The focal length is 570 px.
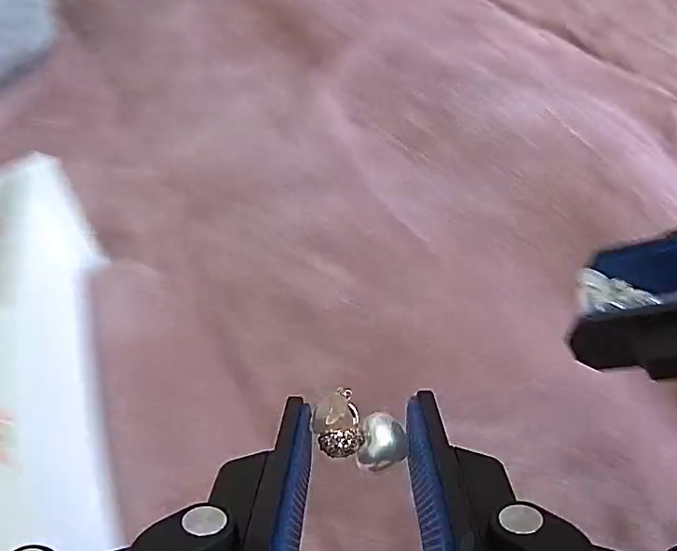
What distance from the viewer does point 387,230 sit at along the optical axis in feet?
1.15

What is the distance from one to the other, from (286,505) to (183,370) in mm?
243

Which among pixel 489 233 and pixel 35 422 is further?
pixel 489 233

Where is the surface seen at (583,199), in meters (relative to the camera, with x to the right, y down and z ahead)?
(0.158, -0.049, 0.343)

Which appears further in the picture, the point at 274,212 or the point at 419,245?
the point at 274,212

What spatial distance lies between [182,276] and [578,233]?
0.816 feet

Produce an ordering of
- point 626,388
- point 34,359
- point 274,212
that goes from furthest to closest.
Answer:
point 274,212
point 626,388
point 34,359

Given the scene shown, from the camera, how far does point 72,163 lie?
0.46m

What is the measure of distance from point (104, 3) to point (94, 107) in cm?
31.4

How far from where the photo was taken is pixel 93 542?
21.2 centimetres

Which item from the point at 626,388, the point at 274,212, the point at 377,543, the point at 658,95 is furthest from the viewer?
the point at 658,95

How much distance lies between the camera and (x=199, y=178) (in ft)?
1.34

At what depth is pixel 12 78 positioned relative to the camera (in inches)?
23.52

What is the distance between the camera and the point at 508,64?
0.47 meters

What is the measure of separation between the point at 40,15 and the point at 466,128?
52.4 cm

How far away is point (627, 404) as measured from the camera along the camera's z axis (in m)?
0.26

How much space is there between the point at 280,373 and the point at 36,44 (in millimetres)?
564

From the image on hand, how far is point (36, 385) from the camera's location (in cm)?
20.6

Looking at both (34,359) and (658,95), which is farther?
(658,95)

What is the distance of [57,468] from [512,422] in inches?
8.13

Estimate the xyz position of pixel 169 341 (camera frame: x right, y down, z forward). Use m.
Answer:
(-0.099, 0.039, 0.326)

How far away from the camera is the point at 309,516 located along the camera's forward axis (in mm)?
254

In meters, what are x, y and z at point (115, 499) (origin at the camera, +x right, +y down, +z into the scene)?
(-0.115, 0.115, 0.263)
